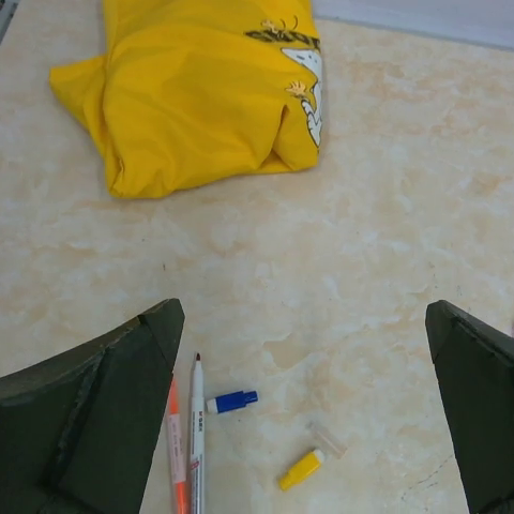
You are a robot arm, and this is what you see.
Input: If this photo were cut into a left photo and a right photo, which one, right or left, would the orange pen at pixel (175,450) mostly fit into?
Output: Left.
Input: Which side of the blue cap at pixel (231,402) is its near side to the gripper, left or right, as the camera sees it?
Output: Right.
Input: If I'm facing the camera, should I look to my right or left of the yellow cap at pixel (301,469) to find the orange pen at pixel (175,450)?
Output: Right.
